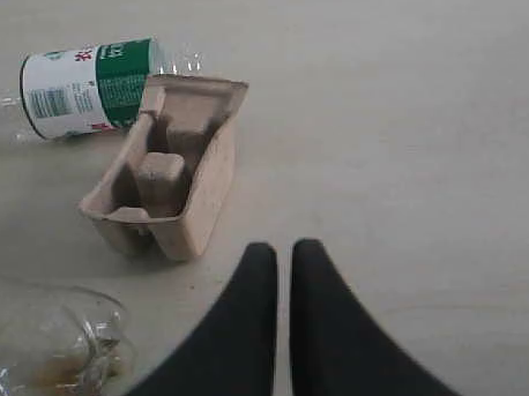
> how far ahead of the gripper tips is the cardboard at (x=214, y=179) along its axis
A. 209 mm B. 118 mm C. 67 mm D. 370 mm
A
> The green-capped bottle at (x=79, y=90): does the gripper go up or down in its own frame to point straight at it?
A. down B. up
A
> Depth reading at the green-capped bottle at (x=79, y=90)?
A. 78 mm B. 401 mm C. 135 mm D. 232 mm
B
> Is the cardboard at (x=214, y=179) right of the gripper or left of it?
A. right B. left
B
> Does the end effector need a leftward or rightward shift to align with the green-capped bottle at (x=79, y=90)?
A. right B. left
B
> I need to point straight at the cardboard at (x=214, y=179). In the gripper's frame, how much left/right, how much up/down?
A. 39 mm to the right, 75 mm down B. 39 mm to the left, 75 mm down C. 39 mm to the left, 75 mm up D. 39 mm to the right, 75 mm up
B
